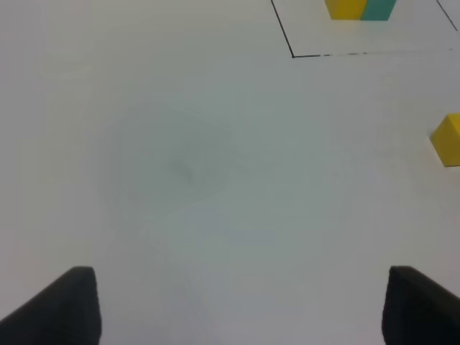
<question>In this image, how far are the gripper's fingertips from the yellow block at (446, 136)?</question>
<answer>about 37.8 centimeters</answer>
